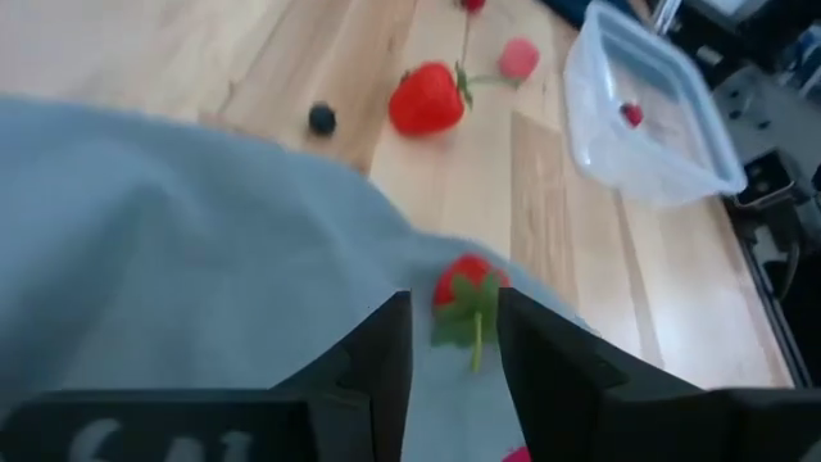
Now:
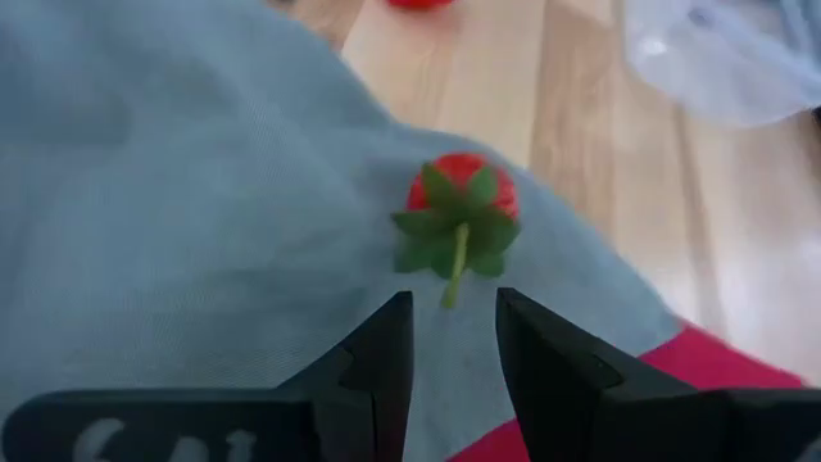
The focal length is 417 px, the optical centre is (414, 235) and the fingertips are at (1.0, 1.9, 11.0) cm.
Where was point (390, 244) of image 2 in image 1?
[424, 326]
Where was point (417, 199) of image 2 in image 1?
[444, 295]
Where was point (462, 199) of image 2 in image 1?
[475, 292]
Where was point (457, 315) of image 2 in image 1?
[477, 374]
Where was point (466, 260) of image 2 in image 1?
[481, 336]
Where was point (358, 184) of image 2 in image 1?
[397, 284]
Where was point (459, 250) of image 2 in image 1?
[478, 331]
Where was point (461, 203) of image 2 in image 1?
[477, 298]
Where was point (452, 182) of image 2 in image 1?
[468, 281]
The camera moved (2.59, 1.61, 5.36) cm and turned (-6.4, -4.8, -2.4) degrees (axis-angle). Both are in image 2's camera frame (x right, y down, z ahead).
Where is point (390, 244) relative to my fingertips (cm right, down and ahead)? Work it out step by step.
Match in image 1: (424, 326)
Lens distortion: small
Without the rotation = (424, 326) rotated by (6.4, 4.8, 2.4) degrees = (456, 280)
Shift in x = 456 - 390 = 66 px
Pixels from centre = 456 - 414 = 42 px
Depth = (focal length * move right - pixels from centre * move ahead) / shift = (417 * 2.59 - 42 * 5.36) / 66 = (1080.03 - 225.12) / 66 = 854.91 / 66 = 13.0 cm
Right of the camera = (x - centre x) * depth / focal length = (390 - 414) * 13.0 / 417 = -0.7 cm
Down from the camera = (y - centre y) * depth / focal length = (244 - 235) * 13.0 / 417 = 0.3 cm
Offset = (right, down, depth) - fingertips = (-0.7, 0.3, 13.0) - (1.0, 1.9, 11.0) = (-1.7, -1.6, 2.0) cm
Would the fingertips close on that exact spot? no
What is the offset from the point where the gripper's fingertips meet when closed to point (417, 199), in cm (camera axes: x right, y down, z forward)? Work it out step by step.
Match in image 1: (444, 295)
Lens distortion: small
Without the rotation = (444, 295) rotated by (6.4, 4.8, 2.4) degrees = (477, 250)
Shift in x = 477 - 417 = 60 px
Pixels from centre = 477 - 414 = 63 px
Depth = (focal length * move right - pixels from centre * move ahead) / shift = (417 * 2.59 - 63 * 5.36) / 60 = (1080.03 - 337.68) / 60 = 742.35 / 60 = 12.4 cm
Right of the camera = (x - centre x) * depth / focal length = (417 - 414) * 12.4 / 417 = 0.1 cm
Down from the camera = (y - centre y) * depth / focal length = (199 - 235) * 12.4 / 417 = -1.1 cm
Offset = (right, down, depth) - fingertips = (0.1, -1.1, 12.4) - (1.0, 1.9, 11.0) = (-0.9, -3.0, 1.4) cm
Would the fingertips close on that exact spot? no
